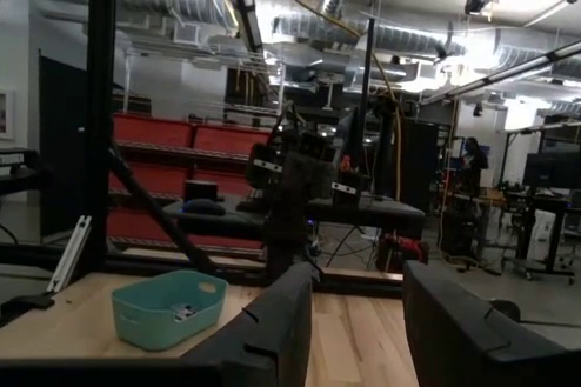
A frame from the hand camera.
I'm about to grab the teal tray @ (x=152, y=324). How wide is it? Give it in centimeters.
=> 15.9 cm
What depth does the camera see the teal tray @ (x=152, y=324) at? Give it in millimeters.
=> Estimated at 466 mm.
